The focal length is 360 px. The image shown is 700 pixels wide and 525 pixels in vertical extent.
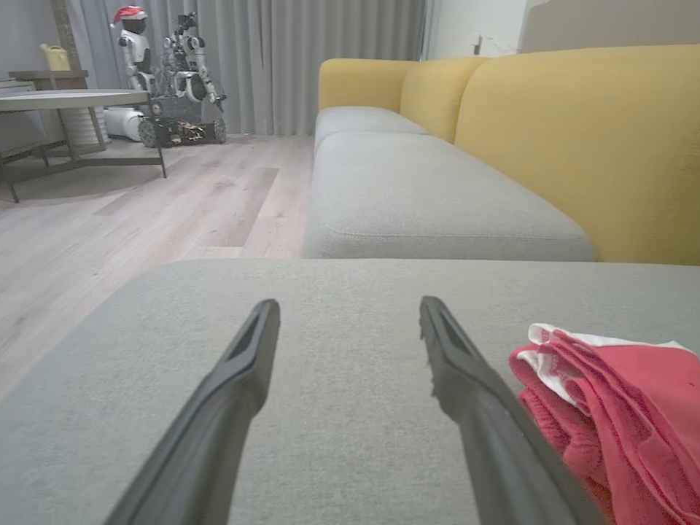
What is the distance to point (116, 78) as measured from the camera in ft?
10.841

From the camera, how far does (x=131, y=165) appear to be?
233.9cm

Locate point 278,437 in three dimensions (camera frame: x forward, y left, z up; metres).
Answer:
(0.229, 0.047, -0.116)

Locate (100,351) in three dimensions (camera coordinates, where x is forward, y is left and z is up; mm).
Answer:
(310, 224, -79)

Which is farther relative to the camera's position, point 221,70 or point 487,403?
point 221,70

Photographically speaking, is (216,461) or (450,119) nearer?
(216,461)

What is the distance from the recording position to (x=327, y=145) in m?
1.350

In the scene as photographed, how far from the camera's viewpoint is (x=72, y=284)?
3.517 ft

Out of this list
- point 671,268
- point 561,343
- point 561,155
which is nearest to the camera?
point 561,343

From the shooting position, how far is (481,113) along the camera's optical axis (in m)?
1.339

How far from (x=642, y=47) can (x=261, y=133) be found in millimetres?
3405

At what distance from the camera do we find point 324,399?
257 millimetres

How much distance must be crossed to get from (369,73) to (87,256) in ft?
7.468

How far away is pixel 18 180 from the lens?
1970 millimetres

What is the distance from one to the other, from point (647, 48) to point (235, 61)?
344.5 cm

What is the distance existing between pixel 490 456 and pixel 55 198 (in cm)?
225.3

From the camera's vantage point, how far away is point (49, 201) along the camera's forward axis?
169.9 cm

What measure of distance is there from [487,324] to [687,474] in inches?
7.59

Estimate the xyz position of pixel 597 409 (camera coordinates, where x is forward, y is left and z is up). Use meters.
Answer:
(0.185, -0.133, -0.079)

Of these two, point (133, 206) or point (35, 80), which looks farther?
point (35, 80)

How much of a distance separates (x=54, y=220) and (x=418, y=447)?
1.857 m

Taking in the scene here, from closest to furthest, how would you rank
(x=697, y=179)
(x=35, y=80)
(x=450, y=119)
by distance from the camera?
(x=697, y=179) < (x=450, y=119) < (x=35, y=80)

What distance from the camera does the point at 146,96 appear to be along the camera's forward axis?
6.353 ft
